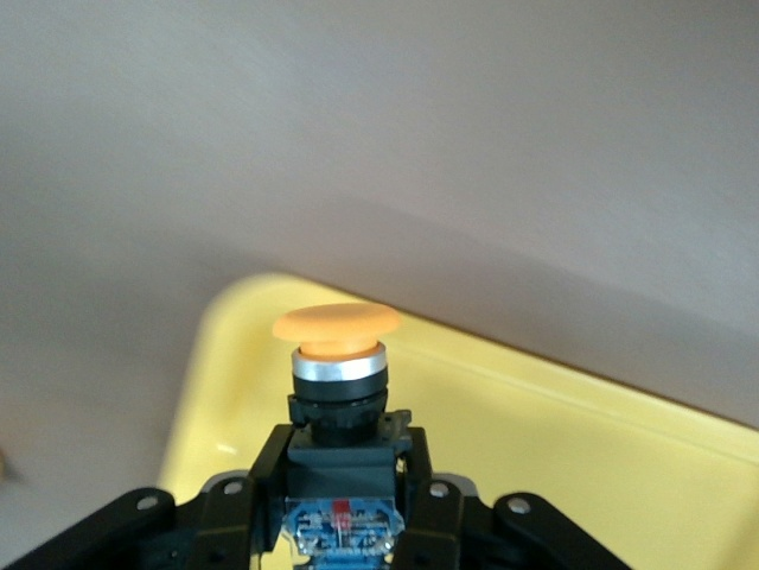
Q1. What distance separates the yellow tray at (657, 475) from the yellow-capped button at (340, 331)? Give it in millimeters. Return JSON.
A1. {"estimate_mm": 214}

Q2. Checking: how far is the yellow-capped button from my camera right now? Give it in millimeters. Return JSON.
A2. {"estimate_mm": 135}

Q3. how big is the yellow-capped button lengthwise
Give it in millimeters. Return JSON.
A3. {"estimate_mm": 35}

